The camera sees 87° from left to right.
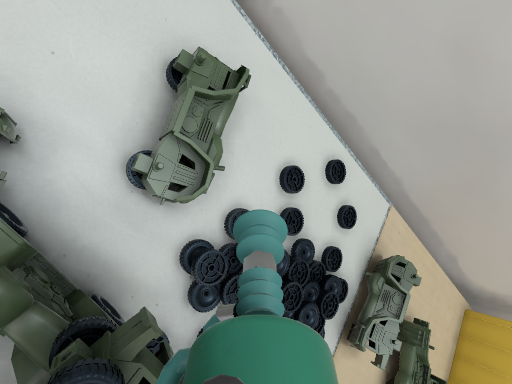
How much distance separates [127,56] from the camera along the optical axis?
11.02 inches

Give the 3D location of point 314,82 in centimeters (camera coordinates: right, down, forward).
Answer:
(9.9, -18.5, 45.6)

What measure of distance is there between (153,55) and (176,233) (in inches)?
7.78

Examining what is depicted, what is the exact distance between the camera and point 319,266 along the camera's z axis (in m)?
0.429

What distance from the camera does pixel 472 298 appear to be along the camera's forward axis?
0.867 meters

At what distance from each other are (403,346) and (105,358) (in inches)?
22.94

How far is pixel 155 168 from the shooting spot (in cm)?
24.6

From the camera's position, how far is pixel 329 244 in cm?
45.6

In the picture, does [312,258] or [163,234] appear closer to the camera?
[163,234]

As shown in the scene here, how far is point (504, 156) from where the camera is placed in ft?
1.295

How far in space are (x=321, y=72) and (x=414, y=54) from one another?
13.4 centimetres

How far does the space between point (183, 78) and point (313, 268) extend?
0.321m

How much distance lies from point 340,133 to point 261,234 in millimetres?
472

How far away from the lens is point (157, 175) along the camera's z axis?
0.823 feet

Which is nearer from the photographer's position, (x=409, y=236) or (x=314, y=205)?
(x=314, y=205)

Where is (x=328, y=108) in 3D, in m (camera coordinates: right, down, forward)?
(0.131, -0.151, 0.490)

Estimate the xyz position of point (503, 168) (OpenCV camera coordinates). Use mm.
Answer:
(377, -36, 412)

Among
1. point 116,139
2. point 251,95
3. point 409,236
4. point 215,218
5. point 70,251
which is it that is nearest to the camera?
point 70,251

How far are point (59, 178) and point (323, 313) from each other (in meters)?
0.371

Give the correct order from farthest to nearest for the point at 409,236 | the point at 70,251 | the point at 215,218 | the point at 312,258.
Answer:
1. the point at 409,236
2. the point at 312,258
3. the point at 215,218
4. the point at 70,251

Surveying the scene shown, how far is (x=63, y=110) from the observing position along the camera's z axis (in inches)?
9.82

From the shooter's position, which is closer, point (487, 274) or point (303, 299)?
point (303, 299)

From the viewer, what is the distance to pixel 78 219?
10.07 inches
